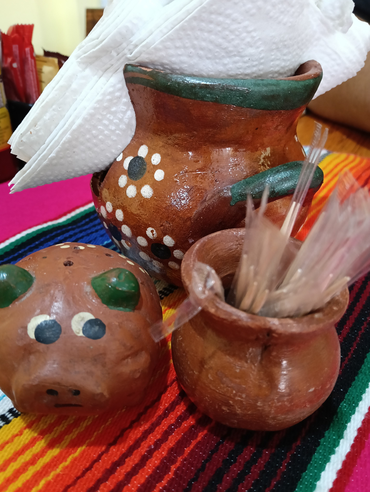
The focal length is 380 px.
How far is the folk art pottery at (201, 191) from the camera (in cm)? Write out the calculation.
Opposite edges: (92, 174), (298, 174)
Real size ≈ 10.5 cm
Size in the image = 298 - 92 = 206 px
Depth = focal length · real size / size in the image = 380 · 10.5 / 206 = 19.4 cm
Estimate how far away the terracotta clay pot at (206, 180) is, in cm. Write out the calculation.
Opposite edges: (93, 174), (299, 174)
Real size ≈ 10.5 cm
Size in the image = 299 - 93 = 206 px
Depth = focal length · real size / size in the image = 380 · 10.5 / 206 = 19.4 cm
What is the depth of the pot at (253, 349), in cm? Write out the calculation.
Opposite edges: (245, 228), (245, 428)
Real size ≈ 7.3 cm
Size in the image = 428 - 228 = 200 px
Depth = focal length · real size / size in the image = 380 · 7.3 / 200 = 13.9 cm
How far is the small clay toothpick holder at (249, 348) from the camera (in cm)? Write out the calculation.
Opposite edges: (244, 228), (244, 428)
Real size ≈ 7.3 cm
Size in the image = 428 - 228 = 200 px
Depth = focal length · real size / size in the image = 380 · 7.3 / 200 = 13.9 cm
